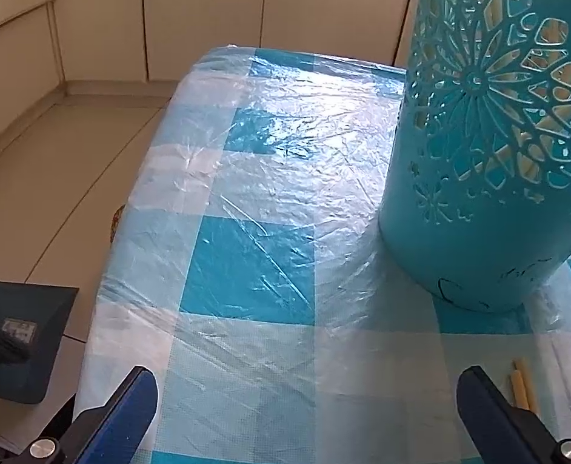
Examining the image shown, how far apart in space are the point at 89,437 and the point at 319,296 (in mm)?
107

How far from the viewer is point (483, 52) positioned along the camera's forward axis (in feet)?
0.299

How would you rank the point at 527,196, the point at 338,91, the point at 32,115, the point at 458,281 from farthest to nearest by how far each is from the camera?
the point at 32,115 > the point at 338,91 > the point at 458,281 > the point at 527,196

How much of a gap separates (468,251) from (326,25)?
929 mm

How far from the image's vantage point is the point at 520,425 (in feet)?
0.227

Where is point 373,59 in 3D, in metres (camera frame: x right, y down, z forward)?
(0.232, -0.472, 0.920)

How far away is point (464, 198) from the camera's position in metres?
0.124

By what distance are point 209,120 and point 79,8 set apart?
3.619ft

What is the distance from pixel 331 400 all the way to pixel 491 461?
0.203 ft

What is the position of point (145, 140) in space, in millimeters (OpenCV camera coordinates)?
(-388, -259, 968)

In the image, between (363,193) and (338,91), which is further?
(338,91)

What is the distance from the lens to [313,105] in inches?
10.63

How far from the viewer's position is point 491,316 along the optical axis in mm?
155

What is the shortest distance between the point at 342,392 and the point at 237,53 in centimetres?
31.0

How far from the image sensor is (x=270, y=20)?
895mm

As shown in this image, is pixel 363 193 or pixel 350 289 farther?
pixel 363 193

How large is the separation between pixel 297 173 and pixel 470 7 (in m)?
0.137

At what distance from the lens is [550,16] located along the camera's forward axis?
6.8 cm

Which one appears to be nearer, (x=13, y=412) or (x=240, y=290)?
(x=240, y=290)

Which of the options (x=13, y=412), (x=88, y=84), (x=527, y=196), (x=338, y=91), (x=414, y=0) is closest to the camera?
(x=527, y=196)

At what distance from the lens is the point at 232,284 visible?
15.5 centimetres

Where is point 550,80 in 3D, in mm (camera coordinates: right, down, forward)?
(72, -44, 78)

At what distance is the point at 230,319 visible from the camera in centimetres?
14.3
